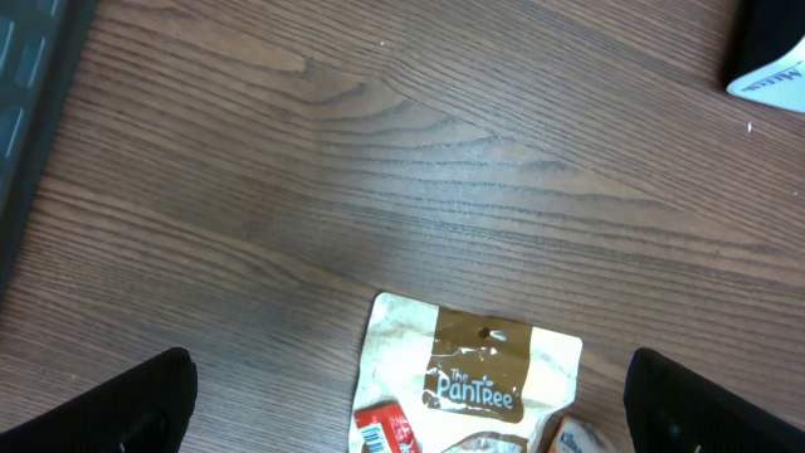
Question: Which way is the barcode from the gripper, left or right?
Answer: Left

Question: Does the TCP fall short of the barcode after 0.05m along its heading? Answer yes or no.
Answer: Yes

Question: Gripper vs the barcode in the camera picture: move up or move down to point straight at it?
Answer: Down

